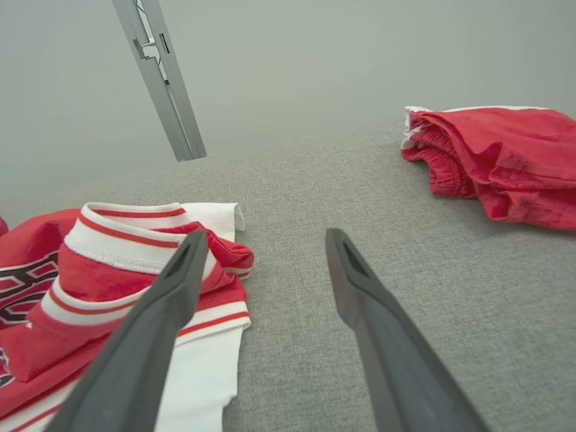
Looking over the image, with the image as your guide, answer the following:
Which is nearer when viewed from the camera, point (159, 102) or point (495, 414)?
point (495, 414)

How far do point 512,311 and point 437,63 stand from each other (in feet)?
2.072

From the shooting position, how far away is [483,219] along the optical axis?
0.759 ft

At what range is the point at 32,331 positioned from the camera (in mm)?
144

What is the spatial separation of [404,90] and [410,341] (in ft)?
2.335

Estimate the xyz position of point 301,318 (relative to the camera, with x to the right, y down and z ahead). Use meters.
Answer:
(0.008, 0.062, 0.180)

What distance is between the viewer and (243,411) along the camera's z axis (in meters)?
0.145

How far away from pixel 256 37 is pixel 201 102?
0.563 ft

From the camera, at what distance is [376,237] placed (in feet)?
0.745

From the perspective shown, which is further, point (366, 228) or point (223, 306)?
point (366, 228)

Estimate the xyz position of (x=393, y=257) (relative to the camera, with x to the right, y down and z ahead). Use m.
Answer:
(0.071, 0.029, 0.211)

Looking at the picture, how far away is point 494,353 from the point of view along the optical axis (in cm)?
15.9

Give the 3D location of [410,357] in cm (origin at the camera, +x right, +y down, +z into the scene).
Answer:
(2.7, 3.1, 6.8)

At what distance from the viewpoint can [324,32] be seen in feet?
1.909

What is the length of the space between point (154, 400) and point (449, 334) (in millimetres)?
159

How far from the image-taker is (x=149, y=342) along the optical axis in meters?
0.064

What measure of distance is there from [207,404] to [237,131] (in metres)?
0.607

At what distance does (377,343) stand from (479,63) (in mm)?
787

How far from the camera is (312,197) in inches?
10.77

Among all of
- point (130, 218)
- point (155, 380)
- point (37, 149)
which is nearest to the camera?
point (155, 380)

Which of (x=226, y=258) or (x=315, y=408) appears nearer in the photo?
(x=315, y=408)

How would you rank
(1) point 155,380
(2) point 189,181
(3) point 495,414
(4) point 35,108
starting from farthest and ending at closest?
(4) point 35,108 → (2) point 189,181 → (3) point 495,414 → (1) point 155,380

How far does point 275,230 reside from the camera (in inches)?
9.55
